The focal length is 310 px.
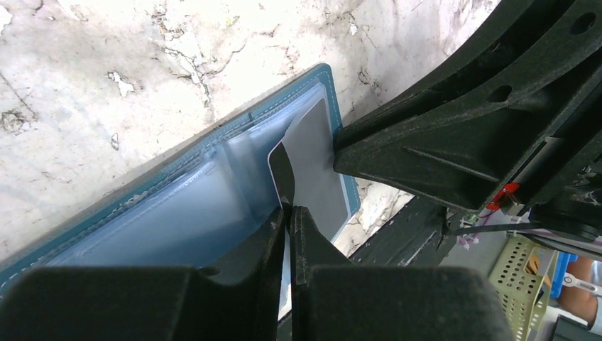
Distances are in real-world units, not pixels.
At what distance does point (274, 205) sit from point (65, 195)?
80mm

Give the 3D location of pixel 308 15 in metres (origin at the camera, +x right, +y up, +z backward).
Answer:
(0.002, 0.078, -0.149)

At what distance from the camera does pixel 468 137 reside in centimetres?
14.9

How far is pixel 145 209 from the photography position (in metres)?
0.106

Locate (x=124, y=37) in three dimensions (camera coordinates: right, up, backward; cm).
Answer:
(-5.8, 4.4, -9.8)

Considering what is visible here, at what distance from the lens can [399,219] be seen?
0.274 meters

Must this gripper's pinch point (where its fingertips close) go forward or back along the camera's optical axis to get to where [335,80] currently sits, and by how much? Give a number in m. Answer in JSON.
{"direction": "forward", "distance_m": 0.024}

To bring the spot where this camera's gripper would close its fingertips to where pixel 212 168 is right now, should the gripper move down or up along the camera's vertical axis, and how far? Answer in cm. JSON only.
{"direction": "up", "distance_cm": 2.1}

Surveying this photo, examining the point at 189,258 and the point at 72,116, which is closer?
the point at 72,116

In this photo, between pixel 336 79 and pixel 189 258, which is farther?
pixel 336 79

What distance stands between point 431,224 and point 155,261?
0.960ft

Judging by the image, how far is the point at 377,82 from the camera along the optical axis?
0.663 feet

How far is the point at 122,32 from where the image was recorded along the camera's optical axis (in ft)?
0.320

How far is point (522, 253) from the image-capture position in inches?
24.97

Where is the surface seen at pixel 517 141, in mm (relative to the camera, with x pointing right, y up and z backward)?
(98, 15, -140)

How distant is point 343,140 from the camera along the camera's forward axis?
0.559ft

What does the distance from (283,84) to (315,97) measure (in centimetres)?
1.8

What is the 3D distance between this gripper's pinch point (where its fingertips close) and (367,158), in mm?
49

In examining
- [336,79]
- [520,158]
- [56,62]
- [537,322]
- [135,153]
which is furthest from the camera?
[537,322]

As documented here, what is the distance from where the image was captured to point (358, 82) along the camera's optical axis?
7.41 inches

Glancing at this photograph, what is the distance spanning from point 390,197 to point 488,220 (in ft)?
0.869

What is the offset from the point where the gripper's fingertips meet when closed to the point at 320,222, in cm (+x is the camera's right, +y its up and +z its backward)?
(1.7, -0.9, -3.0)

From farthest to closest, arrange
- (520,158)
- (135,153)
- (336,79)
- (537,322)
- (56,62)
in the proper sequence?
(537,322) → (336,79) → (520,158) → (135,153) → (56,62)

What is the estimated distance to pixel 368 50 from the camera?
189mm

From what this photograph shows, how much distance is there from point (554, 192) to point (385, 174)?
80 mm

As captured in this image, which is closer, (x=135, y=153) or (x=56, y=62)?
(x=56, y=62)

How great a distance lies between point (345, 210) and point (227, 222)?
92 mm
